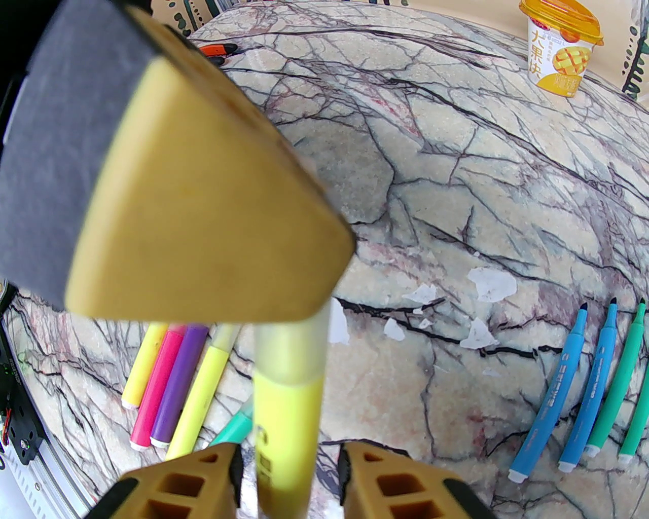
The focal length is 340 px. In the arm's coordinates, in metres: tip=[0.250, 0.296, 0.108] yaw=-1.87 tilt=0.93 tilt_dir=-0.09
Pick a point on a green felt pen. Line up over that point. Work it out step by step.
Green felt pen: at (240, 425)
Going straight down, the gripper lands at: (300, 431)
Error right in the picture: about -0.064 m
Error up in the picture: about -0.006 m
Picture right, in the arm's axes = (cos(yaw), sin(yaw)) = (cos(-1.87), sin(-1.87)) = (-0.295, -0.956)
Picture up, in the arm's axes = (-sin(yaw), cos(yaw)) = (0.956, -0.295)
Move = error right * picture right + error up * picture up = -0.064 * (-0.295, -0.956) + (-0.006) * (0.956, -0.295) = (0.013, 0.063) m
Target = tip + move = (0.250, 0.296) + (0.013, 0.063) = (0.263, 0.359) m
Length of the move = sqrt(0.013^2 + 0.063^2) = 0.064 m
Already lined up (within 0.02 m)? 0.064 >= 0.02, so no
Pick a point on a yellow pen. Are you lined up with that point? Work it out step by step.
Yellow pen: at (201, 393)
Going straight down, the gripper lands at: (300, 431)
Error right in the picture: about -0.093 m
Error up in the picture: about 0.014 m
Picture right, in the arm's axes = (cos(yaw), sin(yaw)) = (cos(-1.87), sin(-1.87)) = (-0.295, -0.956)
Picture up, in the arm's axes = (-sin(yaw), cos(yaw)) = (0.956, -0.295)
Move = error right * picture right + error up * picture up = -0.093 * (-0.295, -0.956) + 0.014 * (0.956, -0.295) = (0.041, 0.085) m
Target = tip + move = (0.250, 0.296) + (0.041, 0.085) = (0.291, 0.381) m
Length of the move = sqrt(0.041^2 + 0.085^2) = 0.094 m
Lined up (within 0.02 m)? 0.094 >= 0.02, so no
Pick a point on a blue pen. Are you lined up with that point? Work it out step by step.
Blue pen: at (526, 460)
Going straight down, the gripper lands at: (300, 431)
Error right in the picture: about 0.110 m
Error up in the picture: about -0.044 m
Picture right, in the arm's axes = (cos(yaw), sin(yaw)) = (cos(-1.87), sin(-1.87)) = (-0.295, -0.956)
Picture up, in the arm's axes = (-sin(yaw), cos(yaw)) = (0.956, -0.295)
Move = error right * picture right + error up * picture up = 0.110 * (-0.295, -0.956) + (-0.044) * (0.956, -0.295) = (-0.075, -0.092) m
Target = tip + move = (0.250, 0.296) + (-0.075, -0.092) = (0.175, 0.204) m
Length of the move = sqrt((-0.075)^2 + (-0.092)^2) = 0.119 m
Lined up (within 0.02 m)? 0.119 >= 0.02, so no
